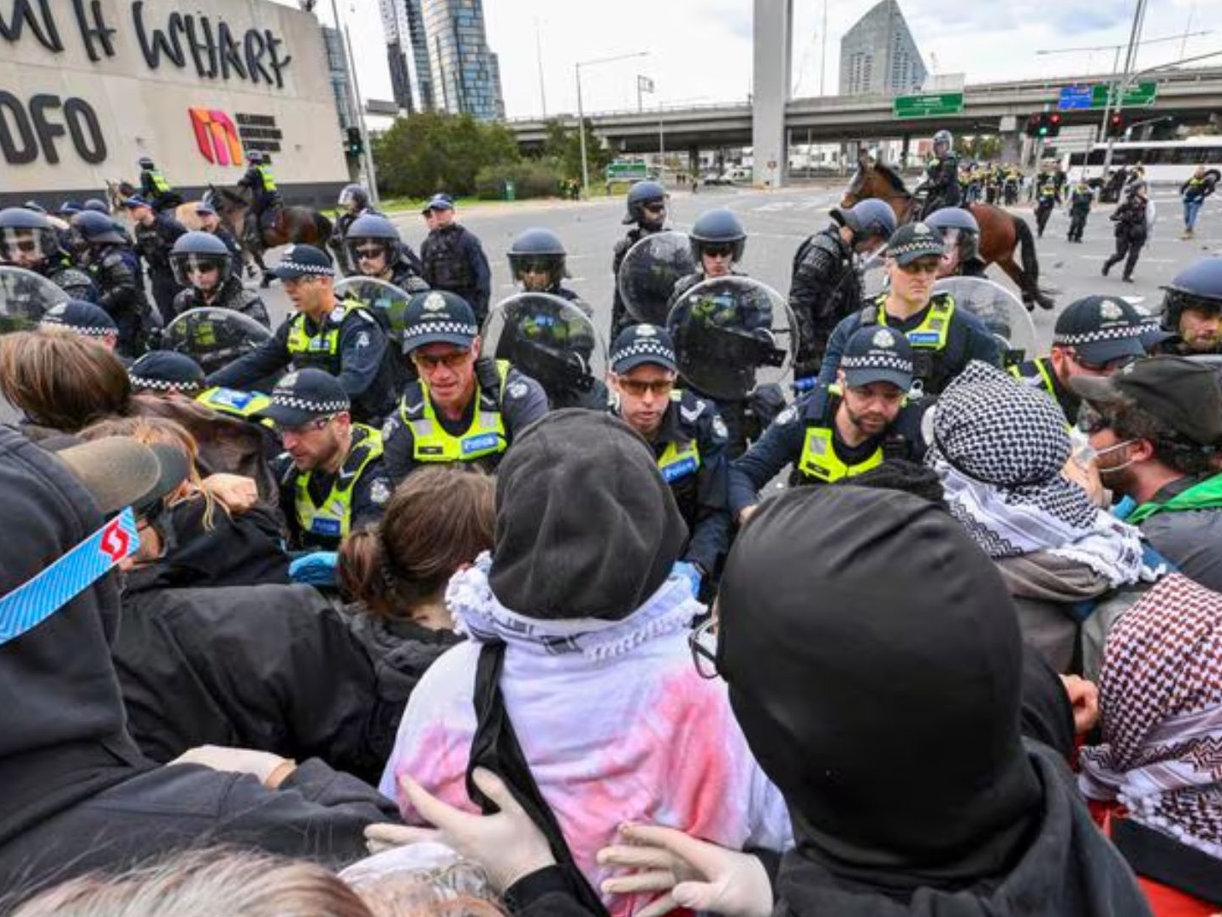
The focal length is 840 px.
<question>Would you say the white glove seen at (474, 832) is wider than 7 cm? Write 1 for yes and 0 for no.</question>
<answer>1</answer>
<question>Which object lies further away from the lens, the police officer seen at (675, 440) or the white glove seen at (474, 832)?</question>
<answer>the police officer</answer>
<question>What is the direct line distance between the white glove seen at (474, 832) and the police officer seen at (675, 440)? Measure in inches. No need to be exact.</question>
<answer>~53 in</answer>
